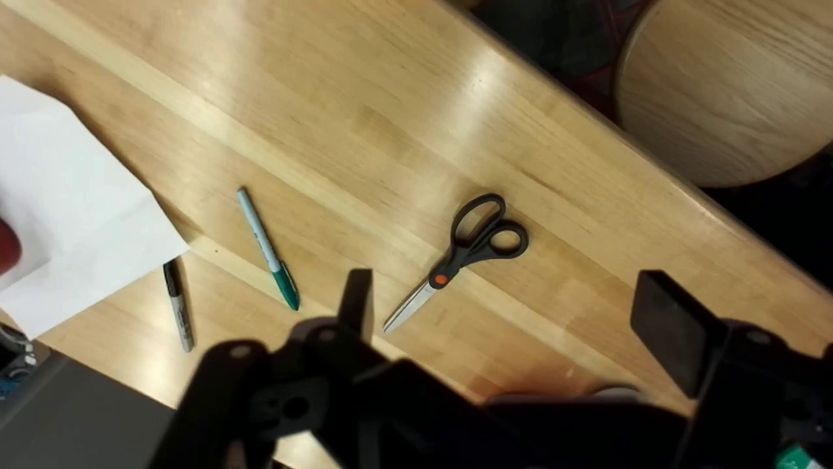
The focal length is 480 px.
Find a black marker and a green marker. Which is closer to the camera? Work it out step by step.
Black marker: at (179, 310), depth ≈ 51.9 cm
Green marker: at (268, 247), depth ≈ 46.5 cm
Depths: 46.5 < 51.9
Answer: green marker
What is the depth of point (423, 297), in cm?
47.5
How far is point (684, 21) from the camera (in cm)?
68.0
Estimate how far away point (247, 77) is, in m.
0.395
